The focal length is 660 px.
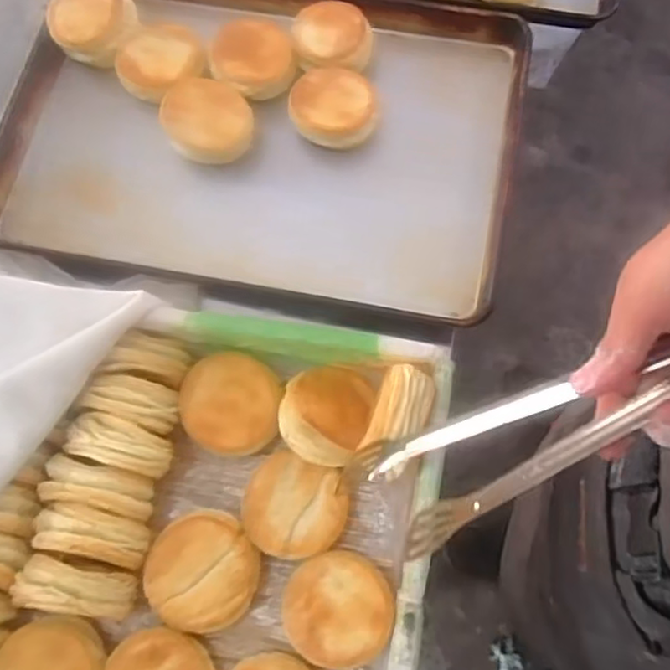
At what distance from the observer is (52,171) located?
828mm

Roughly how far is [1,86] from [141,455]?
1.582m

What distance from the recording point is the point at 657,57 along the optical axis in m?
1.685

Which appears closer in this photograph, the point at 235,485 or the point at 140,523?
the point at 140,523

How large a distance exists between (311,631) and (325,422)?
187 mm

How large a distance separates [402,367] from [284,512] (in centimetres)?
18.4

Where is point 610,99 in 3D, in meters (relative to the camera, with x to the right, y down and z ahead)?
(0.740, -0.632, 1.659)

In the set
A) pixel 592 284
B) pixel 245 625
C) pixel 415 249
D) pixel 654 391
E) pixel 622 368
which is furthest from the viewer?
pixel 592 284

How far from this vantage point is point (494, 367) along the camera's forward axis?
1.477 meters

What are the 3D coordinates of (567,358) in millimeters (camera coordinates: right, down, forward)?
(543, 55, 1495)

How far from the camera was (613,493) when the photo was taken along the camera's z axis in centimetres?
47.1

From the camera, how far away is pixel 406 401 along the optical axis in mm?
552

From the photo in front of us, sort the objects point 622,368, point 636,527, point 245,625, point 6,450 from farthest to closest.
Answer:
point 245,625 → point 6,450 → point 636,527 → point 622,368

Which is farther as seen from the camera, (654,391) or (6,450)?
(6,450)

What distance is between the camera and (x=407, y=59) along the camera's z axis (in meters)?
0.806

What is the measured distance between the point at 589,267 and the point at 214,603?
116.3cm

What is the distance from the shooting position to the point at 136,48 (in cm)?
80.5

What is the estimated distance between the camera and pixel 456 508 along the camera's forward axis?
0.495 m

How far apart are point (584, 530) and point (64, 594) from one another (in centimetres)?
43.9

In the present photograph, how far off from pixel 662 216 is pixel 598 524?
1190mm

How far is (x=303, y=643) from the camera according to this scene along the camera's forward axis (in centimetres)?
61.8

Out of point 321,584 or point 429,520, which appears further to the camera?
point 321,584

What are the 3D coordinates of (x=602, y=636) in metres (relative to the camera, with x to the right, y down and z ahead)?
(0.216, 0.241, 0.530)
